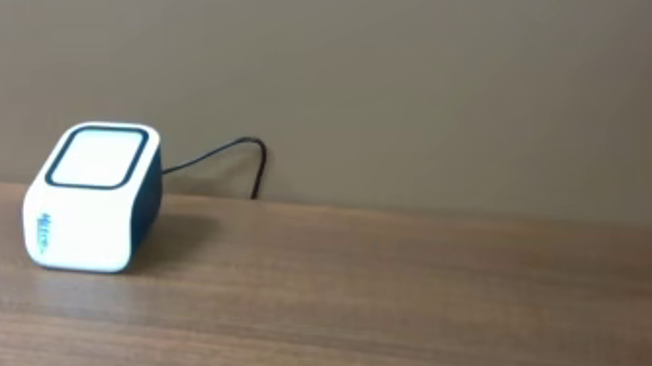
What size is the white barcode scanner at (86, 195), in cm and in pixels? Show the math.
Physical size ≈ 10.5 cm
Edge pixels: (27, 192), (160, 200)
Size in the image = √((160 − 27)² + (200 − 192)²) = 133 px
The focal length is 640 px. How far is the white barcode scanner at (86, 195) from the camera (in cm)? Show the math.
Depth = focal length × physical size ÷ size in the image = 640 × 10.5 ÷ 133 = 50.5 cm
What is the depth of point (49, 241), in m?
0.49
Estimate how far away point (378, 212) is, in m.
0.61
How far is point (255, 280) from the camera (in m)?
0.49
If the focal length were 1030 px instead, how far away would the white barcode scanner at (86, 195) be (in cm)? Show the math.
Depth = focal length × physical size ÷ size in the image = 1030 × 10.5 ÷ 133 = 81.3 cm
